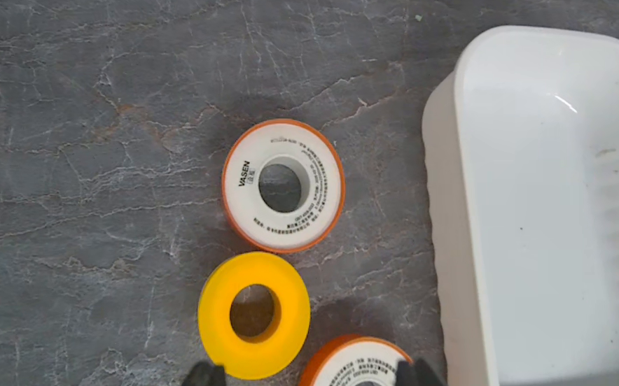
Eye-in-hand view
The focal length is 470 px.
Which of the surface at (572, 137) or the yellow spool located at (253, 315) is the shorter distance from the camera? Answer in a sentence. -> Looking at the surface at (572, 137) and the yellow spool located at (253, 315), the camera sits closer to the yellow spool located at (253, 315).
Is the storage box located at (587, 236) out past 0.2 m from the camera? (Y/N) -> Y.
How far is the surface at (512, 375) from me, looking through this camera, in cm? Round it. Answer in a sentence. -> Looking through the camera, the surface at (512, 375) is about 31 cm away.
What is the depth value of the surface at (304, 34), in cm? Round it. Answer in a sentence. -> The surface at (304, 34) has a depth from the camera of 31 cm.
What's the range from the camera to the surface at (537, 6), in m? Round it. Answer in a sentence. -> From the lens, the surface at (537, 6) is about 0.37 m away.
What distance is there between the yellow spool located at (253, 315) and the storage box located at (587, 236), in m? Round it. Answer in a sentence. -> A straight line from the yellow spool located at (253, 315) to the storage box located at (587, 236) would be 0.24 m long.
